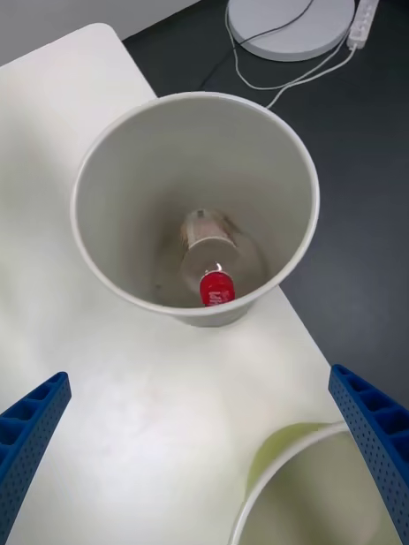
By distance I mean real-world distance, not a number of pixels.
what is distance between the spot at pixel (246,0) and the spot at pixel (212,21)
0.188 m

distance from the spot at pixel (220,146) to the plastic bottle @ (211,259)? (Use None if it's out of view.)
0.120 m

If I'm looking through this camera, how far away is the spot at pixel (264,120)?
0.315 m

